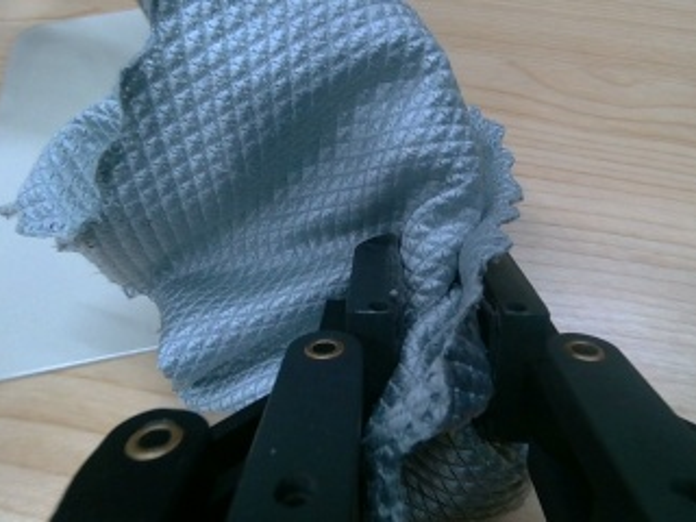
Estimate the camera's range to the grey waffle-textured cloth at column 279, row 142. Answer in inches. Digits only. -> 3.2
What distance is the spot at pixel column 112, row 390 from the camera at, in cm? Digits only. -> 12.0
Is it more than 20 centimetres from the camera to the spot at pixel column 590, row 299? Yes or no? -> No.
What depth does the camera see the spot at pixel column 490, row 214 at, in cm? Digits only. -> 9.3
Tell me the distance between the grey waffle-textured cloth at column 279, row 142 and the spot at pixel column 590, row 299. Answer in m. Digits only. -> 0.083
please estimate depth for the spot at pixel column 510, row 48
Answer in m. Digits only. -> 0.153
